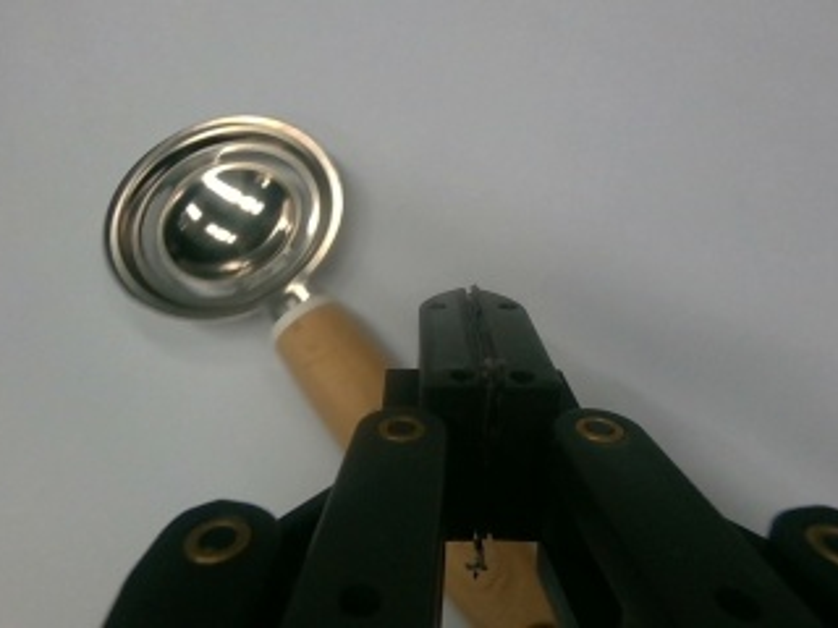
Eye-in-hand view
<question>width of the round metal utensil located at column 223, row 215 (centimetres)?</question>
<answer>roughly 7 cm</answer>
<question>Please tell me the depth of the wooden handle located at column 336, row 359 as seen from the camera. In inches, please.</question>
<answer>roughly 6 in</answer>
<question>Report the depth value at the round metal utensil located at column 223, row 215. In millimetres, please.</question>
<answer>roughly 175 mm</answer>
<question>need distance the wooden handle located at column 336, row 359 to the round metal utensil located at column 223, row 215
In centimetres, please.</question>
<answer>roughly 7 cm</answer>
